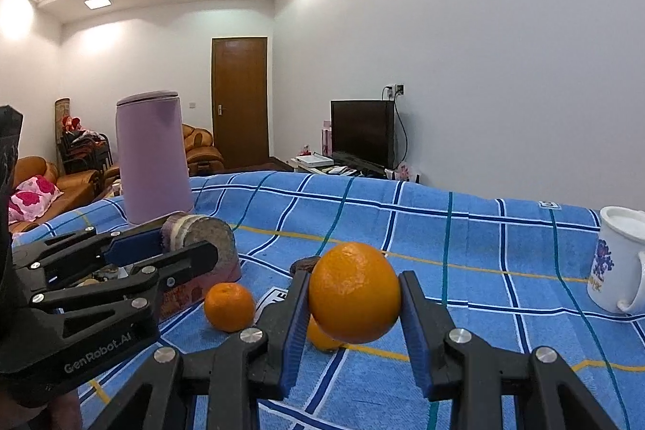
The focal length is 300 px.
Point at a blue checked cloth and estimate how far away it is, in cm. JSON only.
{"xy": [350, 426], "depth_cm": 14.6}
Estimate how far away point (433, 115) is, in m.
1.633
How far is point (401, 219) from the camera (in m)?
0.400
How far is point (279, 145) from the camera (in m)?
4.151
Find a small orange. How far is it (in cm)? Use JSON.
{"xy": [355, 298], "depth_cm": 9.8}
